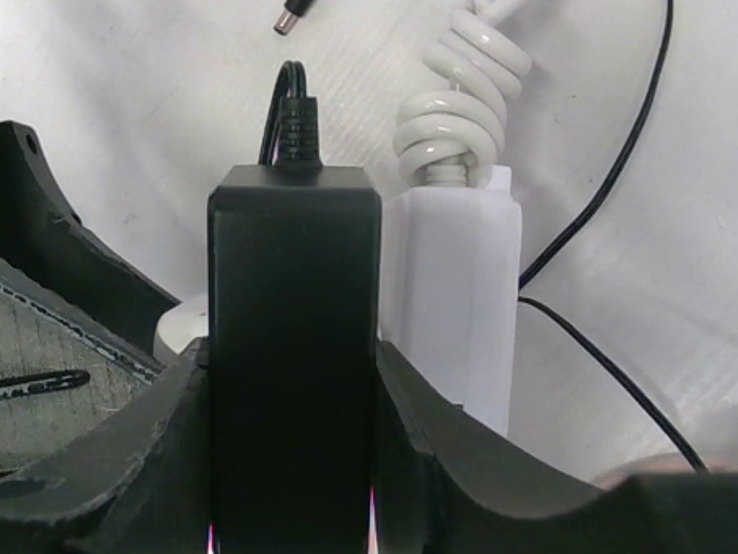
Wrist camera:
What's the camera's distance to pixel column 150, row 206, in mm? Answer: 295 millimeters.
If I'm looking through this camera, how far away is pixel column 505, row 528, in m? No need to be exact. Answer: 0.05 meters.
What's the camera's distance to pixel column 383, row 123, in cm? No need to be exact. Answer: 26 centimeters.
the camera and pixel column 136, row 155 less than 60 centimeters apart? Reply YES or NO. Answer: YES.
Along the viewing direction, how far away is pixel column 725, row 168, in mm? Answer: 227 millimeters.
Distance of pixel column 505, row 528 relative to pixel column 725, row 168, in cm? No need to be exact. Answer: 21 centimeters.
